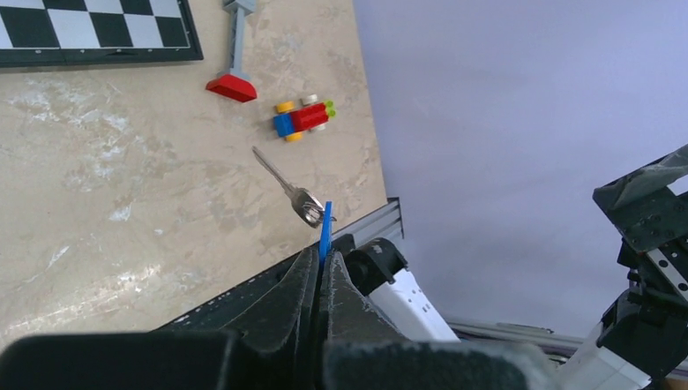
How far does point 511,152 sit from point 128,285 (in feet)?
2.199

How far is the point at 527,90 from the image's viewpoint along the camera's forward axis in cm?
68.5

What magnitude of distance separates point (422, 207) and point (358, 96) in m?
0.288

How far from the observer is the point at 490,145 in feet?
2.451

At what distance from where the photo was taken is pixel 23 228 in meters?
0.348

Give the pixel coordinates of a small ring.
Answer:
[309, 210]

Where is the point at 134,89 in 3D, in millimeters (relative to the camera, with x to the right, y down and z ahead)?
(-242, -122, 433)

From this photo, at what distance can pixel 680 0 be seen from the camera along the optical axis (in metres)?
0.552

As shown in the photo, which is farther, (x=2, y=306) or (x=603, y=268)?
(x=603, y=268)

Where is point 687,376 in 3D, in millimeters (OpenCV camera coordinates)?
(566, 298, 623)

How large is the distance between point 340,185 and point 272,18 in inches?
12.39

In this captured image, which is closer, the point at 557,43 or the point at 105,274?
the point at 105,274

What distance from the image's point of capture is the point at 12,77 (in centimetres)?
34.6

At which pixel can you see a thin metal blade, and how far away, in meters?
(273, 168), 0.601 meters

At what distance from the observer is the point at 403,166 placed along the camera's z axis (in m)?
0.860

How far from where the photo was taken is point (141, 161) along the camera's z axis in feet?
1.436

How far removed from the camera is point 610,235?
26.67 inches

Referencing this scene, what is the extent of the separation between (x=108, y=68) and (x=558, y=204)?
0.745 meters

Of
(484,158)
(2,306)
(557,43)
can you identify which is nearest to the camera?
(2,306)
